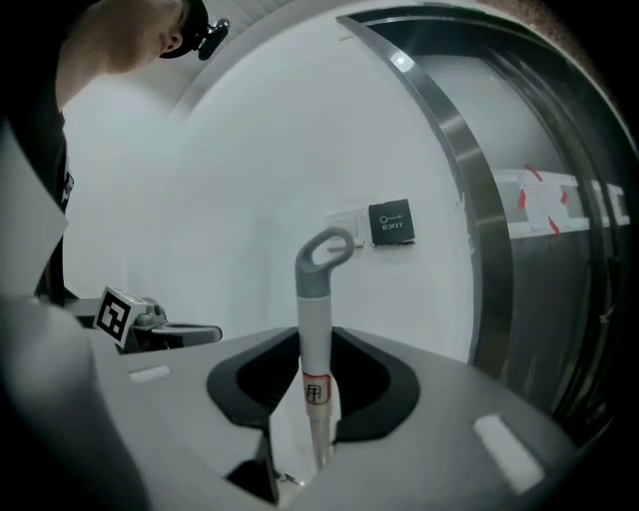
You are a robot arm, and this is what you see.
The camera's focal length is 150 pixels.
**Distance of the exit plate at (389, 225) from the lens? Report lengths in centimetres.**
I'd say 29.1 cm.

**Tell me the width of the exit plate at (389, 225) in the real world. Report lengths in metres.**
0.089 m

